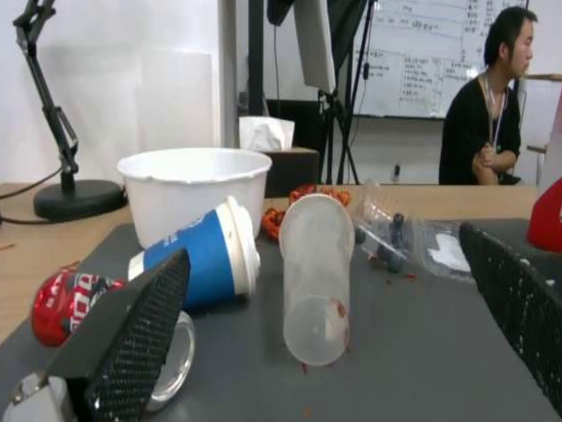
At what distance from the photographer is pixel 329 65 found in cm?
124.9

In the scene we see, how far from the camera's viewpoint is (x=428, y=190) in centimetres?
83.1

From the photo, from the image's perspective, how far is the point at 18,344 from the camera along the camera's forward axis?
0.309m

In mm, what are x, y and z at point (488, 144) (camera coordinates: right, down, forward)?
(1179, -282, 1801)

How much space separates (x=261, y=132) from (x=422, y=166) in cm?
263.6

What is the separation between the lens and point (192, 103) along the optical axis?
726 mm

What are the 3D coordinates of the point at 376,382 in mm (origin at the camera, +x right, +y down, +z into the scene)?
(80, 108, 269)

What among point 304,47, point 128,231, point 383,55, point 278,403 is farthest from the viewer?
point 383,55

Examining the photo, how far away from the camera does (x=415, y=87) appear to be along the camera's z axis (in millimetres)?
2601

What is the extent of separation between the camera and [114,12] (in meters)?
0.718

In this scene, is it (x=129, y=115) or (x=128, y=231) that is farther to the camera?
(x=129, y=115)

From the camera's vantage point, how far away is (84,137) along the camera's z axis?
2.507ft

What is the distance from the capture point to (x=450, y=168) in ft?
6.244

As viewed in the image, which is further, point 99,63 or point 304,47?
point 304,47

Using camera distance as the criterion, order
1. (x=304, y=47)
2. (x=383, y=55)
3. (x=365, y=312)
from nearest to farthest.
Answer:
(x=365, y=312) → (x=304, y=47) → (x=383, y=55)

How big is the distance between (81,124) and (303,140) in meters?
2.104

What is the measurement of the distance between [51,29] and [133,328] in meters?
0.835

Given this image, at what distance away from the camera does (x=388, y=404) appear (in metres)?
0.250

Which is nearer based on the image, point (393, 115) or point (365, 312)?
point (365, 312)

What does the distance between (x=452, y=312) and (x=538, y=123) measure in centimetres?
331.1

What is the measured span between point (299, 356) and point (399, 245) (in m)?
0.245

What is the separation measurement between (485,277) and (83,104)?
847mm

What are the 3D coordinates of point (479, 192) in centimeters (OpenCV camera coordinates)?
(52.4, -3.7, 83.9)
